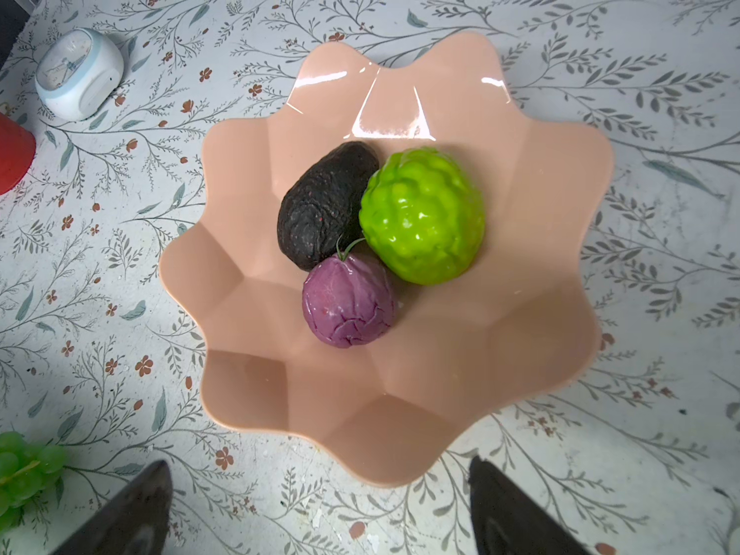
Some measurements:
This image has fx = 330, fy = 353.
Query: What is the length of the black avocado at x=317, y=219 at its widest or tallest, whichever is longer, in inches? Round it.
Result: 3 inches
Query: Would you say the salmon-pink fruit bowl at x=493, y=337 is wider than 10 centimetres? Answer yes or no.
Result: yes
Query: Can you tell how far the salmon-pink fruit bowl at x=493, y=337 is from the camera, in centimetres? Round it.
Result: 18 centimetres
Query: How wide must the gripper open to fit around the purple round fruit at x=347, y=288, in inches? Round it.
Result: 2 inches
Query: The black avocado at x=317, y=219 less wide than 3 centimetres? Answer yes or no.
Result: no
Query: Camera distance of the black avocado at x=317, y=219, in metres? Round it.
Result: 0.21 metres
